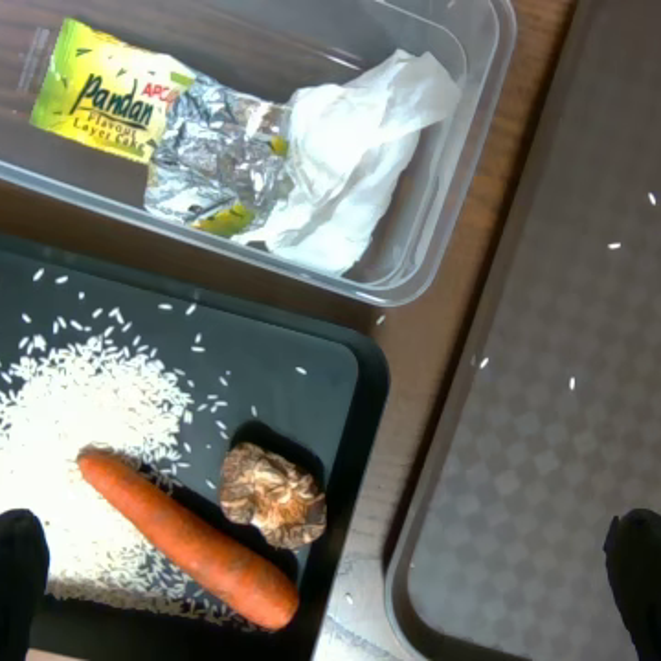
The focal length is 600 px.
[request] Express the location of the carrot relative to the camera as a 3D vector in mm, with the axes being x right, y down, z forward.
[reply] [-55, 119, 301]
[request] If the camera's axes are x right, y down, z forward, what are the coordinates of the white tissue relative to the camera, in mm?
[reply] [12, -100, 282]
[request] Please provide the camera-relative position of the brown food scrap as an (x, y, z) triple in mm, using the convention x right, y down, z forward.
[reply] [-30, 84, 304]
